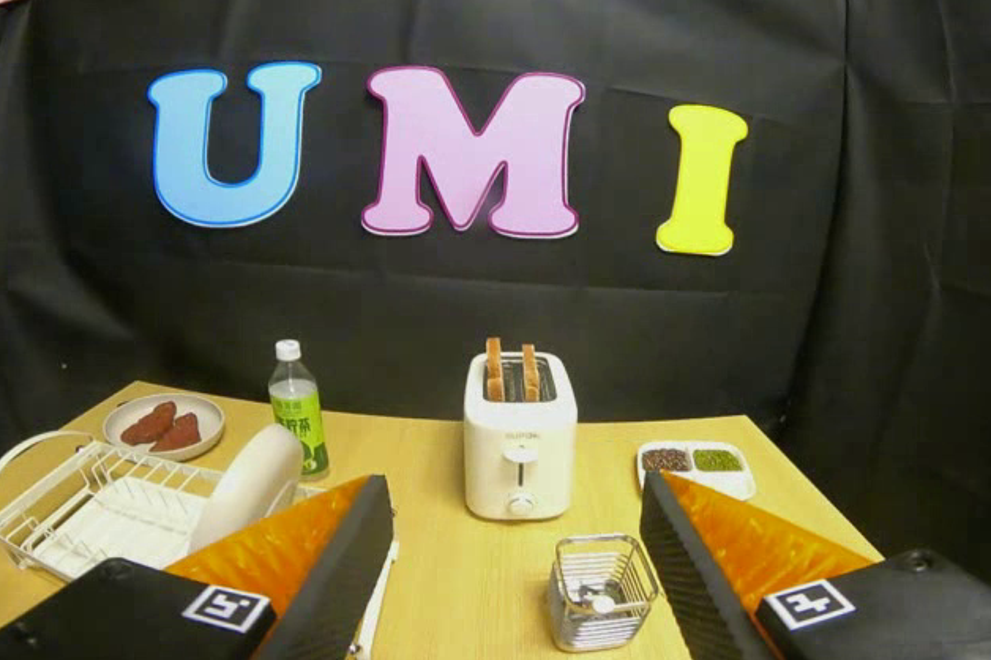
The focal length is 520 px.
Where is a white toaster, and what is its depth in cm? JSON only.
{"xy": [516, 431], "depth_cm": 49.3}
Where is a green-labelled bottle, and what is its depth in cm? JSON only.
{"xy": [292, 389], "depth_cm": 53.9}
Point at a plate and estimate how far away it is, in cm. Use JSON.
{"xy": [193, 405], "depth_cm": 68.2}
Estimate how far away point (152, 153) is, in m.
0.697
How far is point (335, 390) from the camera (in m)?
0.818
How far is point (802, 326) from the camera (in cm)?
94.8
